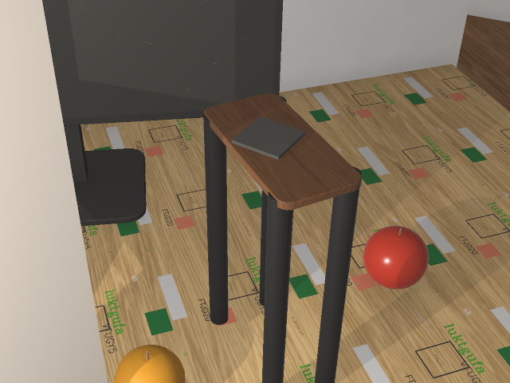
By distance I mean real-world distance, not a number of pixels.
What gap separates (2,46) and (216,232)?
13.70 inches

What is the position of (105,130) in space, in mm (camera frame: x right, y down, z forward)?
(-240, -98, 1155)

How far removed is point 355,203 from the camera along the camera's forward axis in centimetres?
61.2

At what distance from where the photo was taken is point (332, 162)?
61.3cm

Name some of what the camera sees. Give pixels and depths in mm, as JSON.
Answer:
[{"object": "tile", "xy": [268, 137], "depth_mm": 636}]

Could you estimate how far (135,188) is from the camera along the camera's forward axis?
1017 mm

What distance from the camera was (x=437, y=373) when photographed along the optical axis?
780mm

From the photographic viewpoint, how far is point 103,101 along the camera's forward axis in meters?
0.946

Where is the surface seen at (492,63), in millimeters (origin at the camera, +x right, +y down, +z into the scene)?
(995, -537, 3020)

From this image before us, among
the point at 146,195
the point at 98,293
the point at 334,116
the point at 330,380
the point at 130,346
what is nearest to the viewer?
the point at 330,380

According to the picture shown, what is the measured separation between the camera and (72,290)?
22.95 inches

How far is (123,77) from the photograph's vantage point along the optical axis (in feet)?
3.047

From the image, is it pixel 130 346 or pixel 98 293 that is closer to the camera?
pixel 130 346

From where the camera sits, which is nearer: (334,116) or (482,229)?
(482,229)

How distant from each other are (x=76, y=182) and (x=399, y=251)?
1.545ft

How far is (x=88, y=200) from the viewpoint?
3.261ft

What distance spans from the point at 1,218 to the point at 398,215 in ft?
2.014

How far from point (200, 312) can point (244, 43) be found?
344 mm
